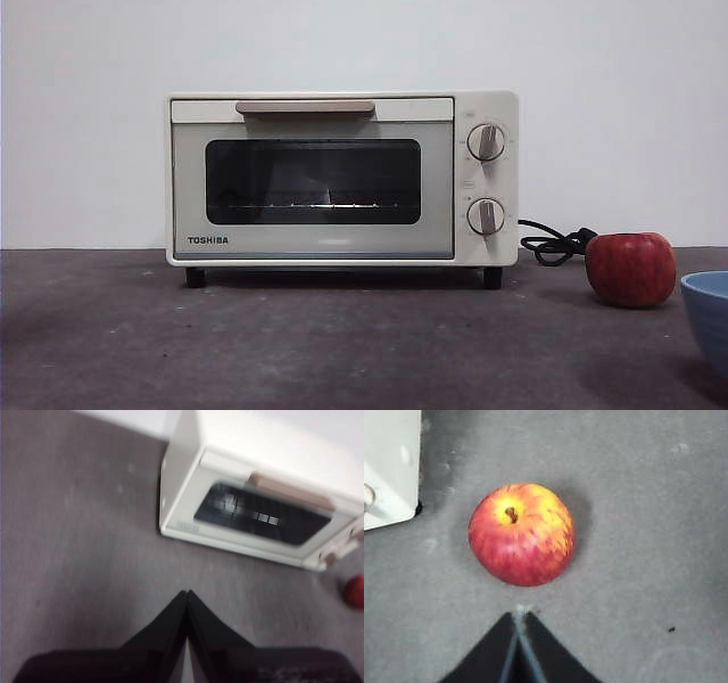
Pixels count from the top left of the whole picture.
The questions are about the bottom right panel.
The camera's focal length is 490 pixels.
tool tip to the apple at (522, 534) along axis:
0.196 metres.
